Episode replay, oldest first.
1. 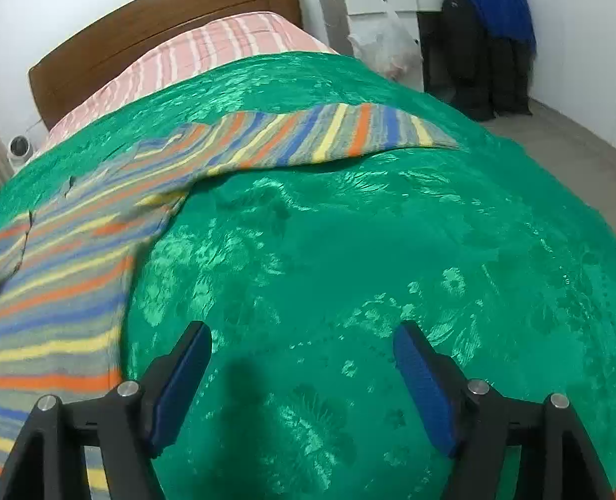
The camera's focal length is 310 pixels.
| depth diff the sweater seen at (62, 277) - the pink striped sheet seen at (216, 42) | -97 centimeters |
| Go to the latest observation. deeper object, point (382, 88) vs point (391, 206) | Point (382, 88) |
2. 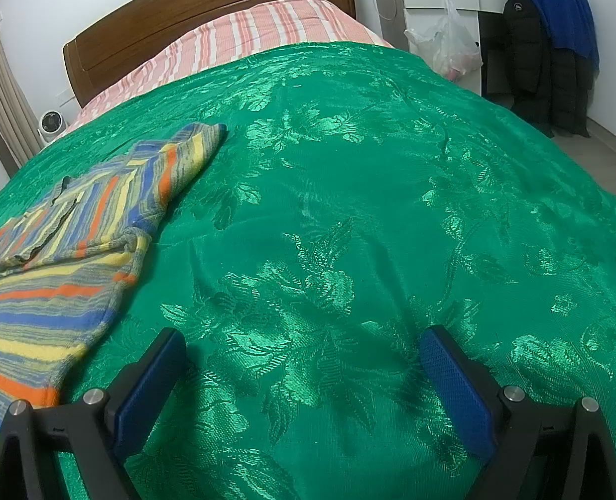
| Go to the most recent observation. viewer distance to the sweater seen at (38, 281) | 17 centimeters |
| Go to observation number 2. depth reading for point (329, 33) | 98 centimeters |
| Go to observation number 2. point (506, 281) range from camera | 12 centimeters |
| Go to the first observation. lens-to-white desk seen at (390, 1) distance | 112 centimeters |
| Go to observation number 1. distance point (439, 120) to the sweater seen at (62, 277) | 43 centimeters |
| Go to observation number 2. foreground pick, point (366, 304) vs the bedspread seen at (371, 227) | Point (366, 304) |
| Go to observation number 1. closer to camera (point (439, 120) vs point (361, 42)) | Point (439, 120) |
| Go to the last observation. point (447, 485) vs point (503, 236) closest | Point (447, 485) |
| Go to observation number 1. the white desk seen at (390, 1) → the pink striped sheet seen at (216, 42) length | 90 centimeters |
